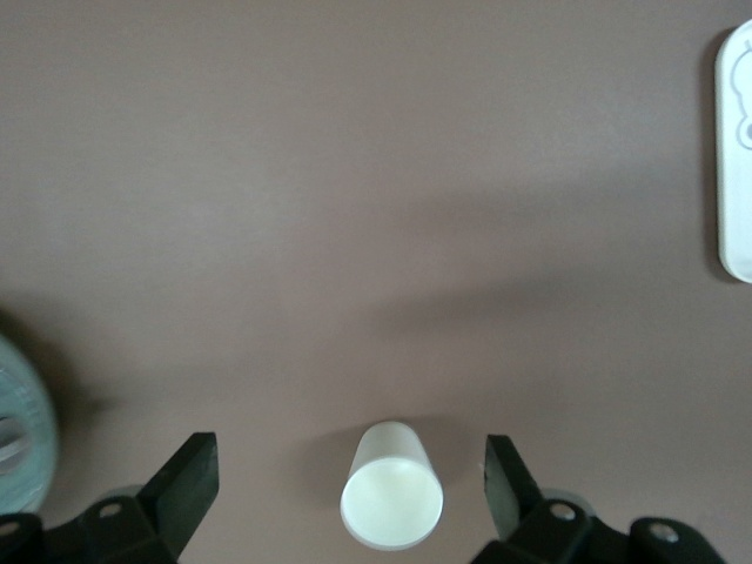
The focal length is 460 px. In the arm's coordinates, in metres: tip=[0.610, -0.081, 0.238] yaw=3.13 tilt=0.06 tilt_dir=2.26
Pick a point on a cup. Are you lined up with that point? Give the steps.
Cup: pixel (393, 494)
Going straight down, the gripper lands at: (358, 320)
Gap right in the picture ≈ 0.024 m
Gap up in the picture ≈ -0.119 m
Picture right, in the arm's axes = (cos(yaw), sin(yaw)) = (cos(3.13), sin(3.13)) = (-1.000, 0.012)
Picture up, in the arm's axes = (-sin(yaw), cos(yaw)) = (-0.012, -1.000)
Move = gap right * picture right + gap up * picture up = 0.024 * (-1.000, 0.012) + (-0.119) * (-0.012, -1.000) = (-0.023, 0.119) m
Goal = tip + move = (0.610, -0.081) + (-0.023, 0.119) = (0.587, 0.038) m
Length of the move = sqrt((-0.023)^2 + 0.119^2) = 0.121 m
Lined up (within 0.02 m)? 0.121 >= 0.02, so no
